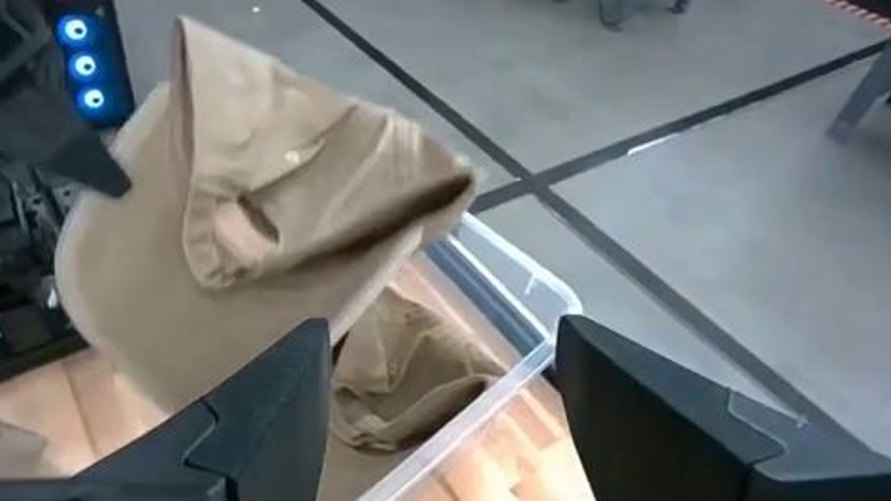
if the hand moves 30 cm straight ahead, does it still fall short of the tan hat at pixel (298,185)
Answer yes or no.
No
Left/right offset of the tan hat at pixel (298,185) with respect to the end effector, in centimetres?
Left 5.4 cm
